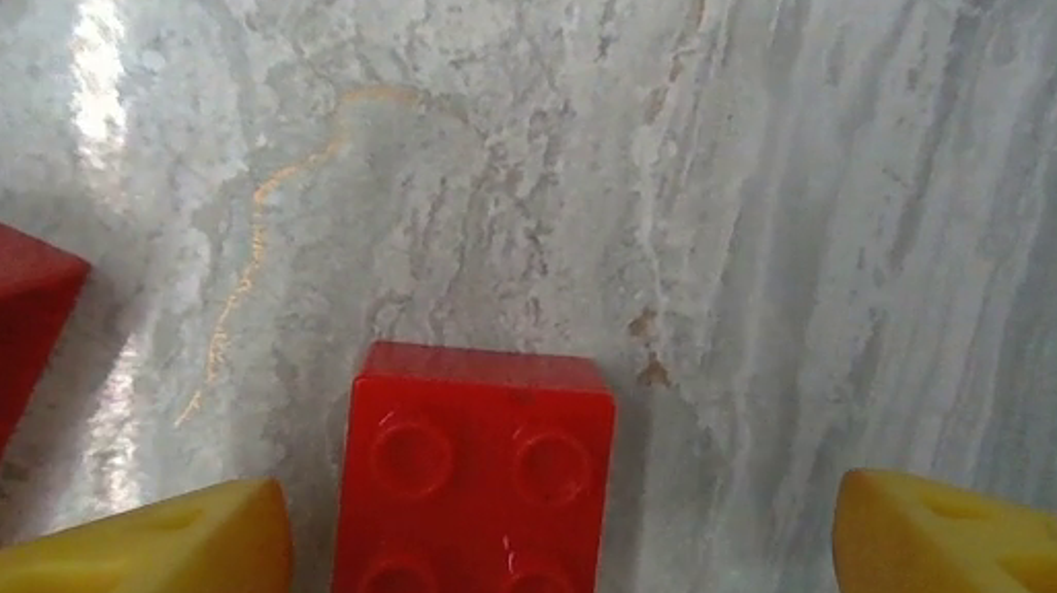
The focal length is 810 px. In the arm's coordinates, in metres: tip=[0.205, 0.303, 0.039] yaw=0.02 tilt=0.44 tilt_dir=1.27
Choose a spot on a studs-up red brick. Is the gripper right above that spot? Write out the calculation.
Studs-up red brick: at (472, 519)
Going straight down, the gripper lands at: (561, 507)
Gap right in the image ~ -0.010 m
Gap up in the image ~ -0.002 m
Image right, in the arm's axes = (cos(yaw), sin(yaw)) = (cos(0.02), sin(0.02)) = (1.000, 0.020)
Image up, in the arm's axes = (-sin(yaw), cos(yaw)) = (-0.020, 1.000)
Move = gap right * image right + gap up * image up = -0.010 * (1.000, 0.020) + (-0.002) * (-0.020, 1.000) = (-0.010, -0.002) m
New position = tip + move = (0.205, 0.303) + (-0.010, -0.002) = (0.195, 0.301) m
Length of the move = sqrt((-0.010)**2 + (-0.002)**2) = 0.010 m
Lined up (within 0.02 m)? 0.010 < 0.02, so yes
